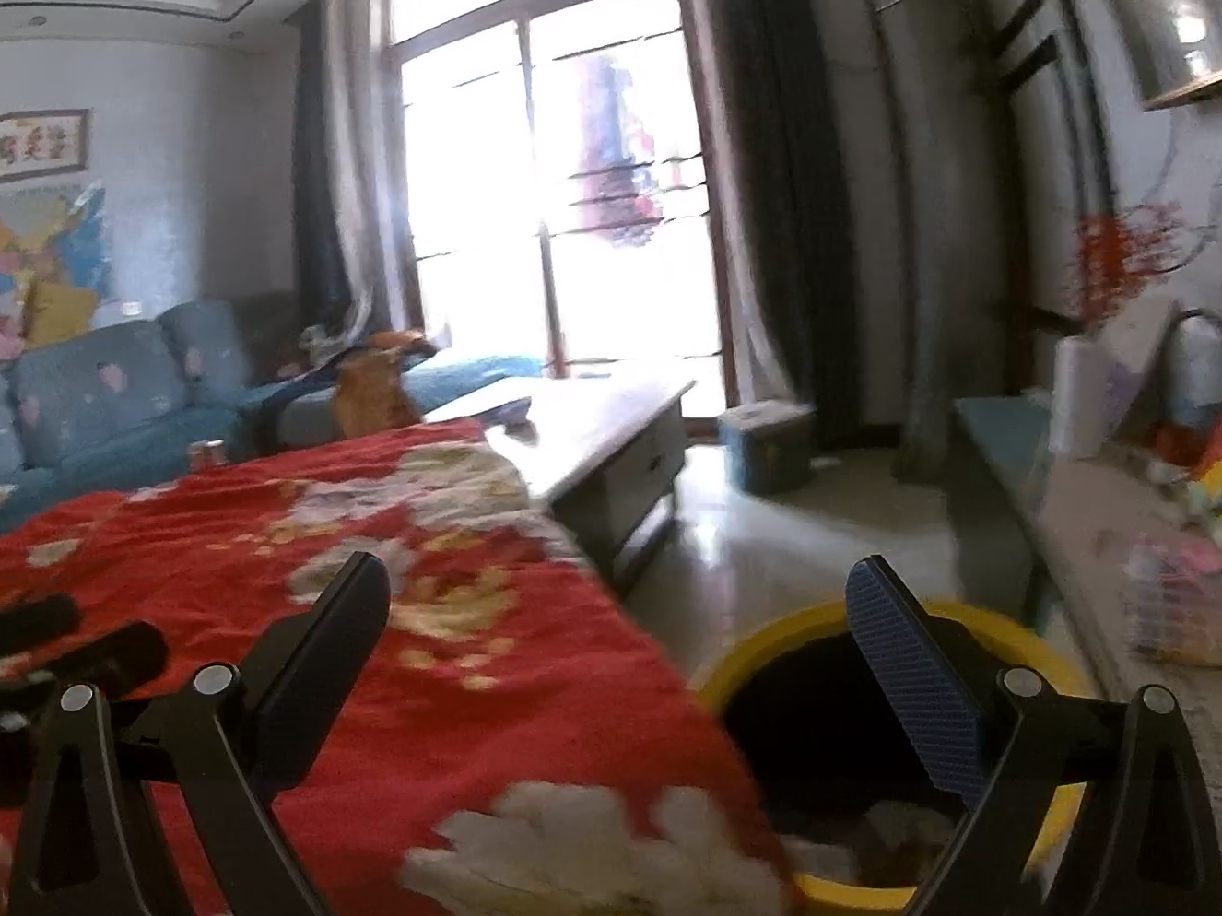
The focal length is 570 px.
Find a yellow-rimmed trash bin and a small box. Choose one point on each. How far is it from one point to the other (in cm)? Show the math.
Yellow-rimmed trash bin: at (804, 708), depth ~ 38.6 cm
Small box: at (768, 437), depth ~ 176.5 cm
Difference across the image ~ 35.8 cm
Depth difference = 176.5 - 38.6 = 137.9 cm
Total distance = sqrt(difference across the image**2 + depth difference**2) = sqrt(35.8**2 + 137.9**2) = 142.5 cm
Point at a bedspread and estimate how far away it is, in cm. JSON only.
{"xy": [522, 807], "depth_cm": 18.6}
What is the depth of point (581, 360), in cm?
270.1
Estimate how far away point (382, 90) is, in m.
2.556
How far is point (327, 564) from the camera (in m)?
0.418
